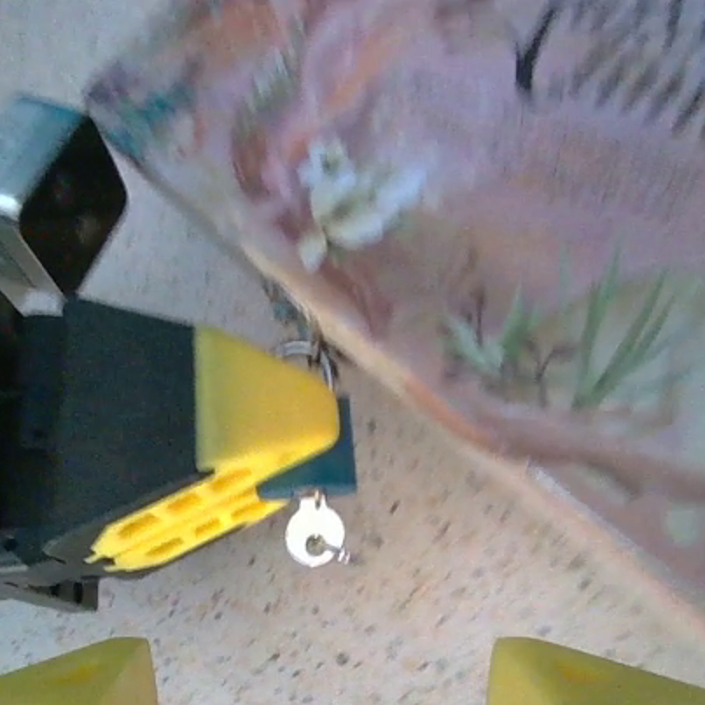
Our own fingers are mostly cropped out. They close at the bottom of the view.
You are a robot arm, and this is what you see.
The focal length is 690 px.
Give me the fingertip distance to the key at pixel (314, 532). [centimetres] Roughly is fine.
8 cm
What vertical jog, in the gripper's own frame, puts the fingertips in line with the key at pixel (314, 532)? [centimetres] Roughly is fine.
3 cm down
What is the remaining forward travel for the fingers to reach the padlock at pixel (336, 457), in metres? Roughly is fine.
0.08 m
